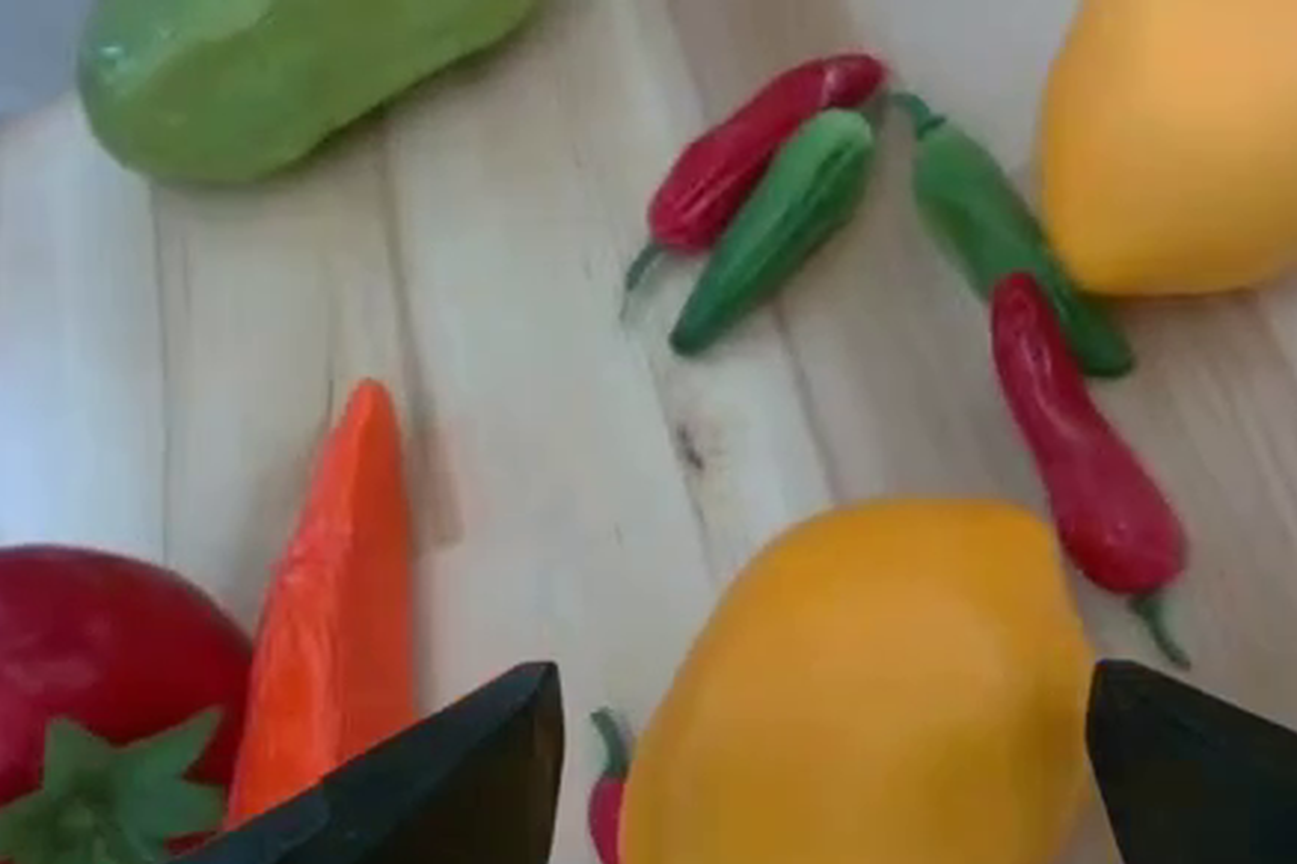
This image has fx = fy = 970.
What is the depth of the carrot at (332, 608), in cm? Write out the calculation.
Physical span ≈ 2.7 cm
Endpoints: (265, 597), (414, 623)
Span in pixels = √((414 − 265)² + (623 − 597)²) = 151 px
Depth = focal length × physical span ÷ span in pixels = 970 × 2.7 ÷ 151 = 17.3 cm
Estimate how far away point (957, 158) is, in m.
0.173
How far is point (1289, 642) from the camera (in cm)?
14.5
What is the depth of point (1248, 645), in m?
0.147
